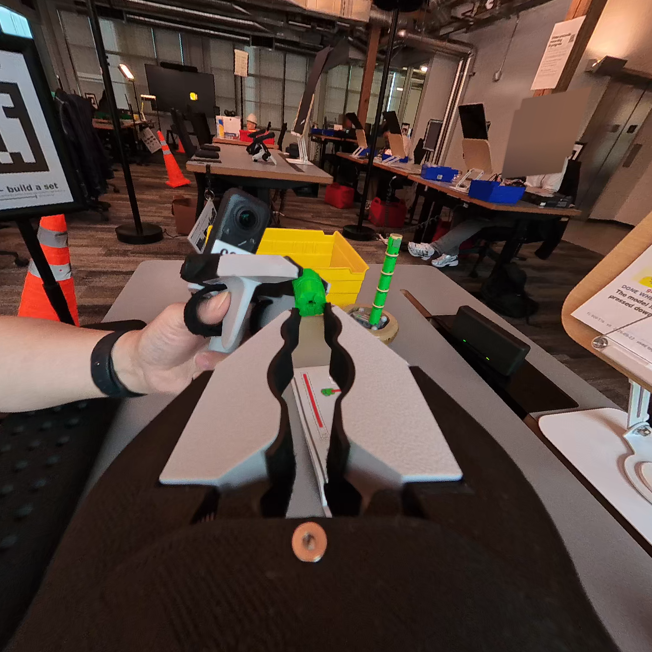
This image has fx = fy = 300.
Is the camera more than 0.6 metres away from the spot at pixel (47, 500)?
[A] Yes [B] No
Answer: B
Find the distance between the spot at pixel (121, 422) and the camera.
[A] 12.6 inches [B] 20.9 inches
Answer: A
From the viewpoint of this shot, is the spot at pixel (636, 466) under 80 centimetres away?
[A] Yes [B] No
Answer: A
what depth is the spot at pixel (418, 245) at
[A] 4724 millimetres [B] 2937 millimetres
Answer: B
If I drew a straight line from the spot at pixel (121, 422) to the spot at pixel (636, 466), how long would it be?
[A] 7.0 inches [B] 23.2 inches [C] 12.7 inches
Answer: B
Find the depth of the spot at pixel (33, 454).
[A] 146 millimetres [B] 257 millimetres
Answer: B
